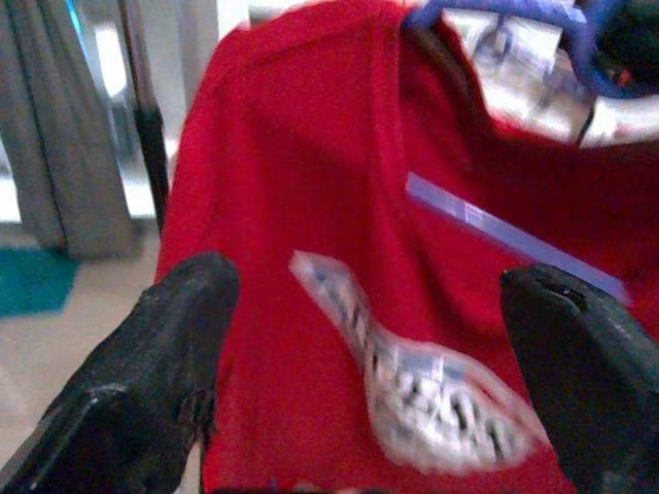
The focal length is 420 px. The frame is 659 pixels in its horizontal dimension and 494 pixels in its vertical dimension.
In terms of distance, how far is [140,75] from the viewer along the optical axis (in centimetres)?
45.4

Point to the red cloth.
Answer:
[309,154]

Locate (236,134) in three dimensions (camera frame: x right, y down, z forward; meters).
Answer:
(-0.053, -0.062, 0.232)

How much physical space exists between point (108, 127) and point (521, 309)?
113.1 centimetres

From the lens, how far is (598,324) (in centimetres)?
7.0

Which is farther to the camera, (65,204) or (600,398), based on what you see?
(65,204)

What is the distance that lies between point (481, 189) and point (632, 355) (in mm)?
167

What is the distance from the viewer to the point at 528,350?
88 mm

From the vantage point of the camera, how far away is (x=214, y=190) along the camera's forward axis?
0.808ft

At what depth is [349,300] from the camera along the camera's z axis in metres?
0.258

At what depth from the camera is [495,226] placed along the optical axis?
0.217m

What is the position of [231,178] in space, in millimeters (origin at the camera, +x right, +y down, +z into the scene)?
(-59, -40, 242)

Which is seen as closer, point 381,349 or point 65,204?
point 381,349

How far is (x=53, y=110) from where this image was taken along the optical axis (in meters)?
0.942

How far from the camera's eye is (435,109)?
215mm

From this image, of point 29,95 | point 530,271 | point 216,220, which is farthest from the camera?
point 29,95

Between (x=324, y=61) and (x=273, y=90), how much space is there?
1.23 inches

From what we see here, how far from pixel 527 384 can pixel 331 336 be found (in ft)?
0.573
